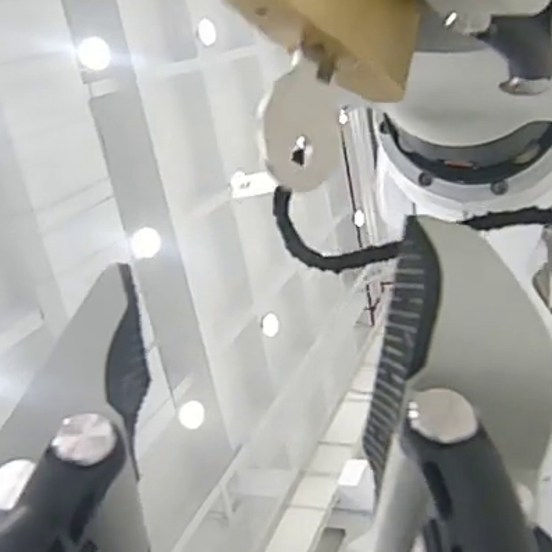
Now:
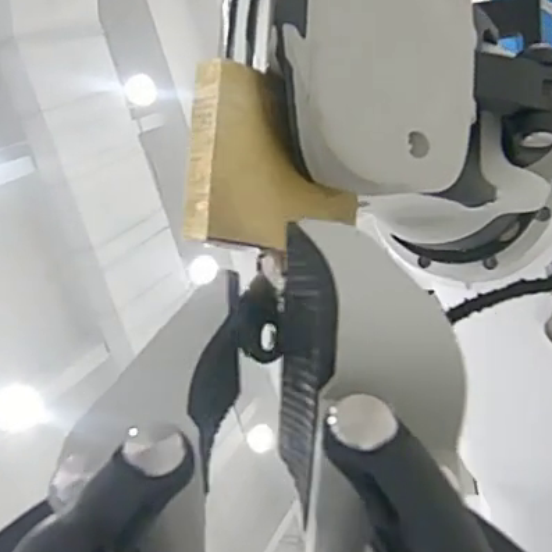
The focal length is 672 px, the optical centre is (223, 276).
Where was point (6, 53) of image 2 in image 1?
out of view
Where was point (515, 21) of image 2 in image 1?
moved
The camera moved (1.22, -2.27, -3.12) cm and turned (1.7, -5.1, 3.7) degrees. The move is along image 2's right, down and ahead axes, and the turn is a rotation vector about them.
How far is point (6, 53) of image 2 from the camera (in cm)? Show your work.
Match in image 1: out of view, so can't triangulate
Estimated depth ≈ 347.1 cm
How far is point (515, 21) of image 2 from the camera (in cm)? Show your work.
Match in image 1: it moved, so can't triangulate
Estimated depth ≈ 21.7 cm
